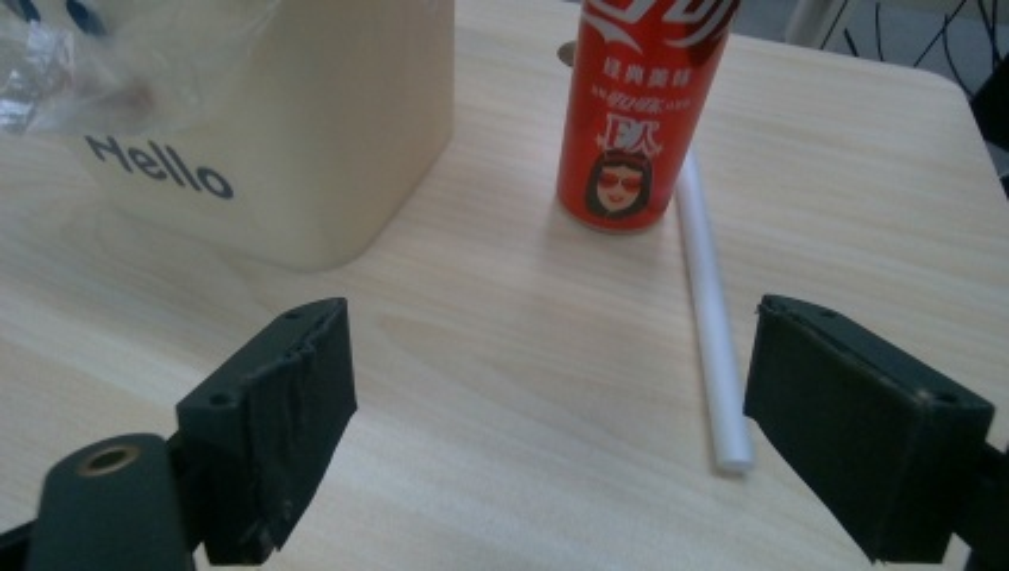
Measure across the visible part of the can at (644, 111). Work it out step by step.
Real size ≈ 5.1 cm
Edges: (570, 101), (695, 119)
Size in the image = √((695 - 570)² + (119 - 101)²) = 126 px
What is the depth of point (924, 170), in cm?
29.7
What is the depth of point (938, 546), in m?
0.067
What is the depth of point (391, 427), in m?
0.186
